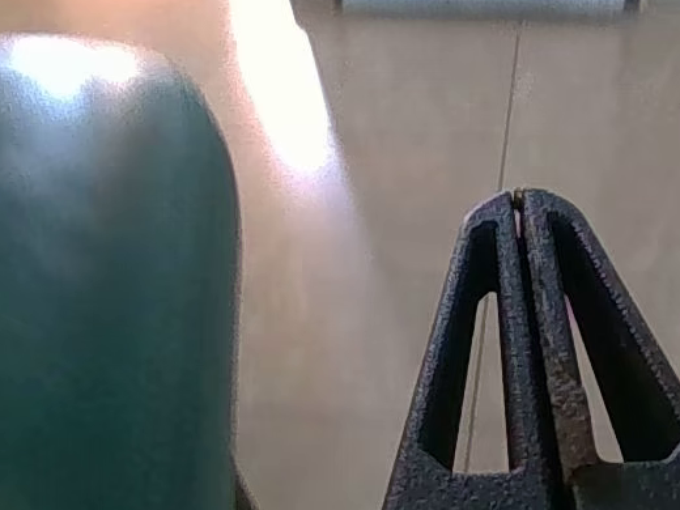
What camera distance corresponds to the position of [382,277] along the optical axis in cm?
113.1

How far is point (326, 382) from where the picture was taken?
3.271ft

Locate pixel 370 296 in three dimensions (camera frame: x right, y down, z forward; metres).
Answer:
(0.043, 0.054, 1.107)

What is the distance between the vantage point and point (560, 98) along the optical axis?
1453 millimetres

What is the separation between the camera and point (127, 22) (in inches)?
73.55

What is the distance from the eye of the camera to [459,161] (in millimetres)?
1322

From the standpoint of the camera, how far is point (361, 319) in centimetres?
107.4

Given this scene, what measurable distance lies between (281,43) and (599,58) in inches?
24.94

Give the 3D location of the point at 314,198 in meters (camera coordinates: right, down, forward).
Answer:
(-0.034, -0.087, 1.288)

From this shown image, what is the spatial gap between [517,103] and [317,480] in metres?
0.825

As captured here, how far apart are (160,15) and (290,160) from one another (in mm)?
710

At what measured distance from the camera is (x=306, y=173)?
52.81 inches

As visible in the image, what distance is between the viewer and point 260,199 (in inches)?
51.35

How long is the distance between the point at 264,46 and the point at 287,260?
690 mm

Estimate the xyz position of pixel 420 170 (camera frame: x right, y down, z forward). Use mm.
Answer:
(129, -133, 1314)

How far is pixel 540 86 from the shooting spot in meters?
1.493
